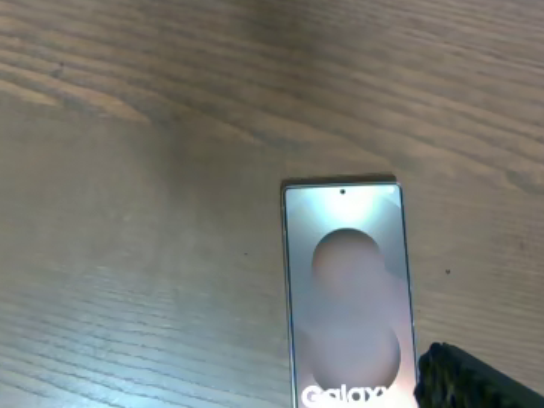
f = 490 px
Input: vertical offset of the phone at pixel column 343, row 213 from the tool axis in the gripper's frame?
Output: 6.9cm down
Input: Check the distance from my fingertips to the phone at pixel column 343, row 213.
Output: 22.7cm
